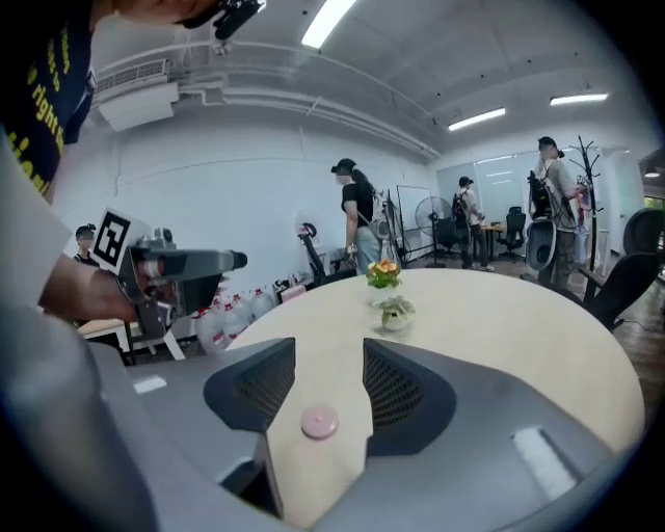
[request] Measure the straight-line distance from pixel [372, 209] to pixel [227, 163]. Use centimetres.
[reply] It's about 186.5 centimetres.
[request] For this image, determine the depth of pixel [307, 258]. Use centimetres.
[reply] Its depth is about 208.7 centimetres.
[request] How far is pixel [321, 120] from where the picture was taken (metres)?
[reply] Close to 2.148 metres.
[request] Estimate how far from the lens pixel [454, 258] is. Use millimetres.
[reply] I'd estimate 3108 millimetres.
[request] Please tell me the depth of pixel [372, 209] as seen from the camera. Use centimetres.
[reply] Roughly 125.7 centimetres.
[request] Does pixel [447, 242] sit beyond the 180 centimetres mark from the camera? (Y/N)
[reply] Y
